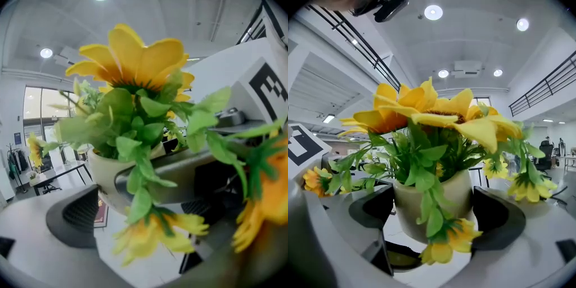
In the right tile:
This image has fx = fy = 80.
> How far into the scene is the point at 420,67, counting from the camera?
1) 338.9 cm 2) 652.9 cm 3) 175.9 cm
1
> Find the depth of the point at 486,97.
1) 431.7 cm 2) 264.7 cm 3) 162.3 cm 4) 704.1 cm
1
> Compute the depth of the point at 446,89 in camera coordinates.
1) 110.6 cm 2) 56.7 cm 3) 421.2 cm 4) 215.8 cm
3
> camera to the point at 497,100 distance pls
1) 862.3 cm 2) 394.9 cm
2
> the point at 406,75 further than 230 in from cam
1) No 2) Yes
1
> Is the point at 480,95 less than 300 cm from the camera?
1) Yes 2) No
2
